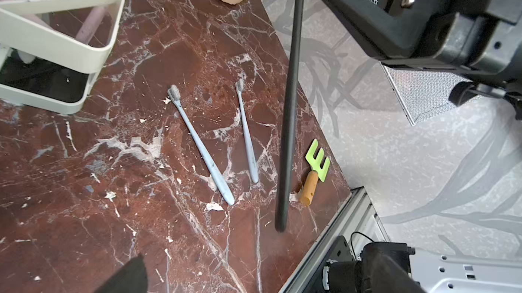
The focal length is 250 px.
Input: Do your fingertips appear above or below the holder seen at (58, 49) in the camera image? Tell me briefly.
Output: In the camera image, the fingertips are below the holder seen at (58, 49).
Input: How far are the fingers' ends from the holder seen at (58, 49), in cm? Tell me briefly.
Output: Approximately 21.0 cm.
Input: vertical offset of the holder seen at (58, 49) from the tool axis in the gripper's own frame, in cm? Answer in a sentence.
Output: You'd move 5.2 cm up.
